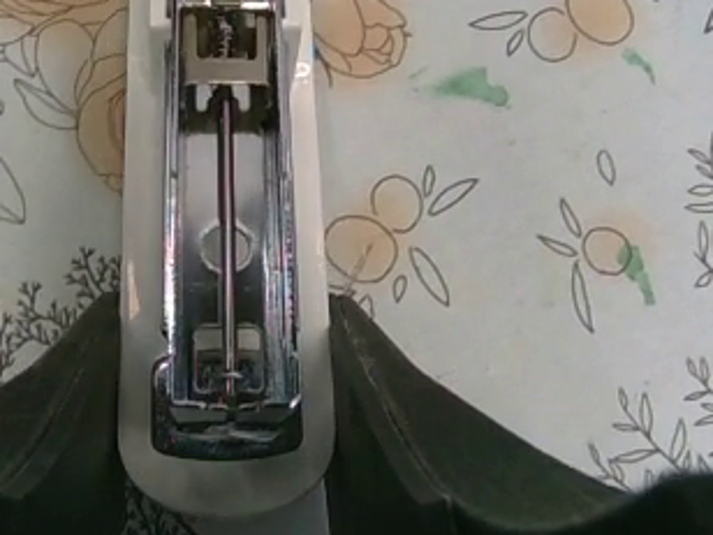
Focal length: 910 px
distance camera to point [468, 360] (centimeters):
15.7
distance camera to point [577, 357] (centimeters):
15.9
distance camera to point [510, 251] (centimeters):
16.0
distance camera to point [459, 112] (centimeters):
16.1
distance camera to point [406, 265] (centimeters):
15.7
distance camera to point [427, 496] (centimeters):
7.2
